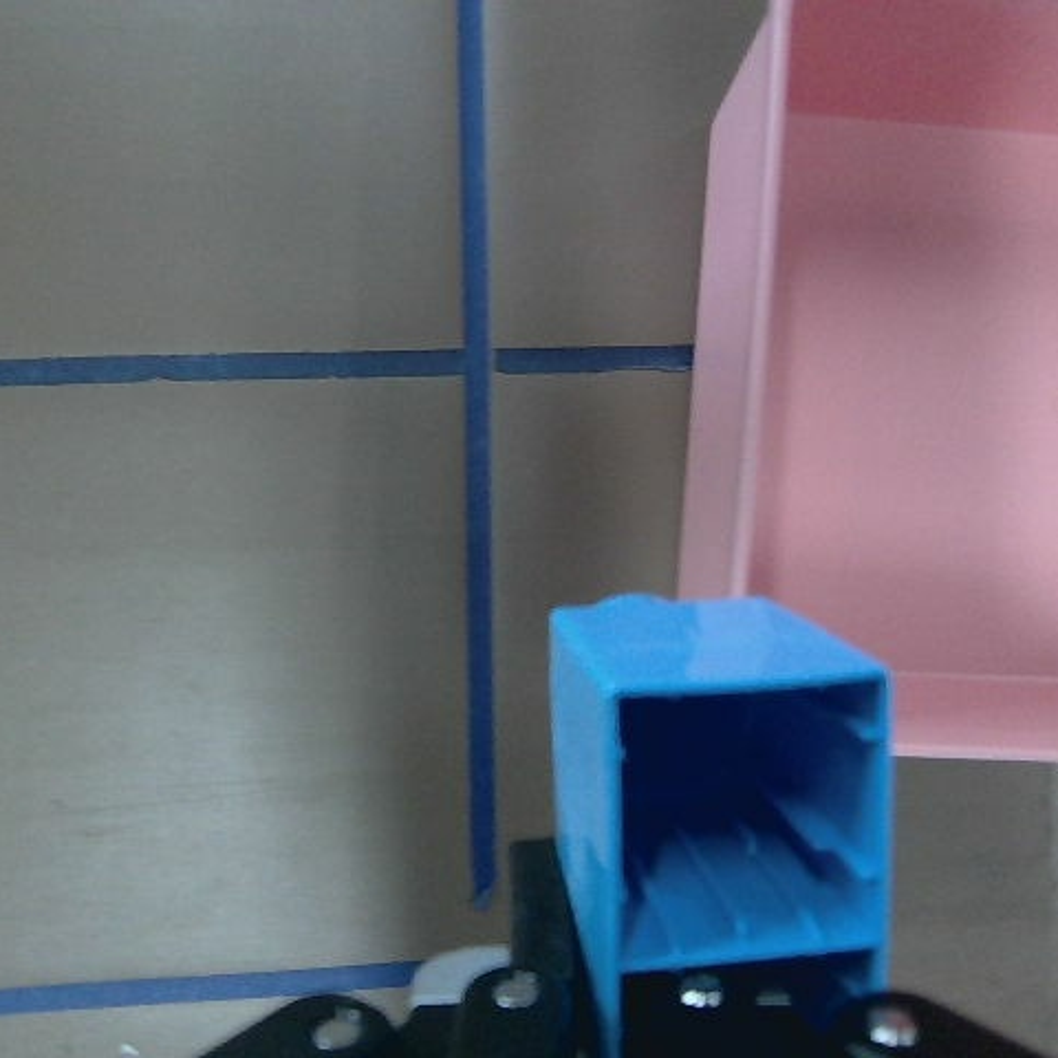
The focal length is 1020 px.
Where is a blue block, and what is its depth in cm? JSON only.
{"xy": [721, 732], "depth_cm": 16.9}
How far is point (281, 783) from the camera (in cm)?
39.8
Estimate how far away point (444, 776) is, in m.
0.403
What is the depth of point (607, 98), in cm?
40.2
